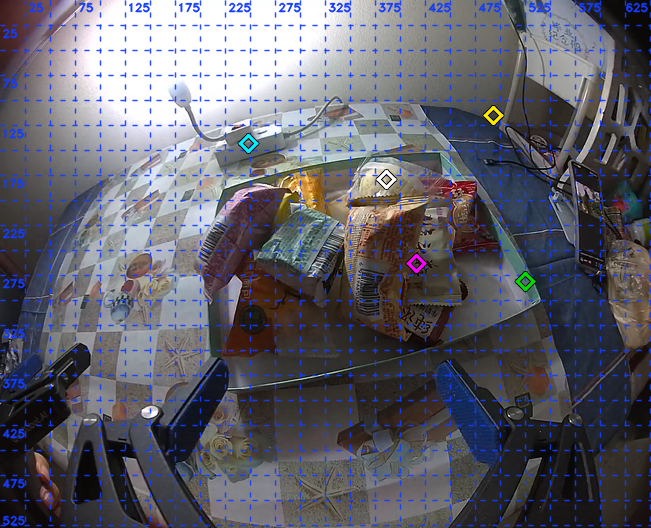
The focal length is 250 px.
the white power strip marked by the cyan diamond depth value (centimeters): 33.0
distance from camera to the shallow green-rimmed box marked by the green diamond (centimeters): 18.8
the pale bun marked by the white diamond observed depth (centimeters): 22.8
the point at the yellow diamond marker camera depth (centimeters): 42.1
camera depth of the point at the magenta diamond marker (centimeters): 18.3
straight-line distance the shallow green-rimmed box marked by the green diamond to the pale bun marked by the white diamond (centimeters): 17.1
